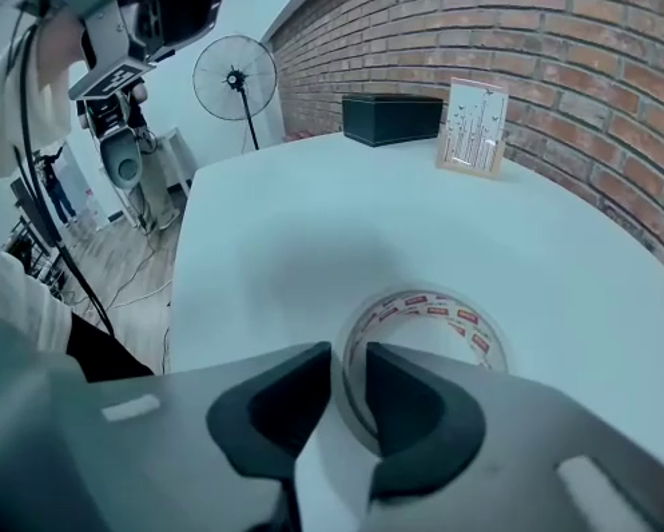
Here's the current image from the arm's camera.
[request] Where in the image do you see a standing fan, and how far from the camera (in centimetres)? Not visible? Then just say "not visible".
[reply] 235,76, 133.3 cm
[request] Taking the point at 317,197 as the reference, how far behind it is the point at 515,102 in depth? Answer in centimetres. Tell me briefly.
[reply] Roughly 4.4 cm farther from the camera.
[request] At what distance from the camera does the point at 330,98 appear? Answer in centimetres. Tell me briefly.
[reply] Maybe 103.4 cm.
